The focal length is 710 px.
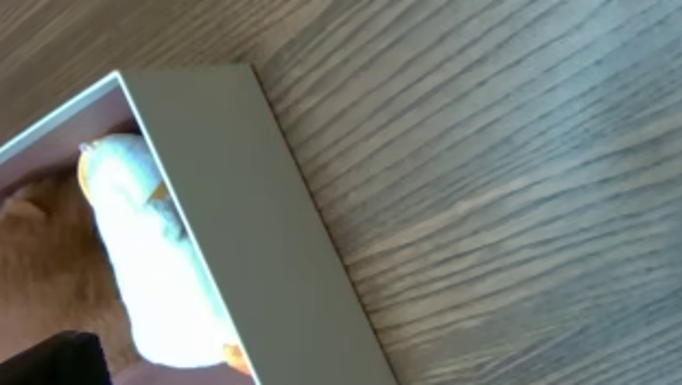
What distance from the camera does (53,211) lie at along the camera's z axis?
0.380 meters

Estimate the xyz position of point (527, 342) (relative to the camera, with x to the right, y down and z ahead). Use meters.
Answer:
(0.088, 0.069, 0.331)

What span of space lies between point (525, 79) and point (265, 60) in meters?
0.137

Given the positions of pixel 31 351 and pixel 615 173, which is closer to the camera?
pixel 31 351

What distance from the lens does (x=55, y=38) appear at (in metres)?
0.437

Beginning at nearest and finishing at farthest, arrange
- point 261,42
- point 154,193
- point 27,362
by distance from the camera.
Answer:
1. point 27,362
2. point 154,193
3. point 261,42

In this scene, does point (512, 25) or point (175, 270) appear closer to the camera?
point (512, 25)

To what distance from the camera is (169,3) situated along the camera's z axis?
1.288ft

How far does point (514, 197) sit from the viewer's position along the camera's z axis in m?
0.320

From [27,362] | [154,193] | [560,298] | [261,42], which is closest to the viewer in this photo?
[27,362]

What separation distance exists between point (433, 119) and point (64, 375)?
0.255 m

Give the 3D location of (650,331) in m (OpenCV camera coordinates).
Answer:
(0.135, 0.061, 0.302)

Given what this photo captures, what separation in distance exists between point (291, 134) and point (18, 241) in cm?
14.0

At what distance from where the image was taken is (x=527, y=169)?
31.4 centimetres

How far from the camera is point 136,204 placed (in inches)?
13.51

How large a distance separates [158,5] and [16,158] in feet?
0.358

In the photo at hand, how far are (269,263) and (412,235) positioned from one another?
71 mm

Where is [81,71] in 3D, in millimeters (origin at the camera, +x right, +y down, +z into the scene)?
(-149, -72, 430)

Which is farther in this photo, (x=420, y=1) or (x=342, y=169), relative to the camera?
(x=342, y=169)

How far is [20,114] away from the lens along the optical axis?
462 mm

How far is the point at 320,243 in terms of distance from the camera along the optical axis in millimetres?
359

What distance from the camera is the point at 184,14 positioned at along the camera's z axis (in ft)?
1.275

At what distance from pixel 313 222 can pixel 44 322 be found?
13.5 centimetres
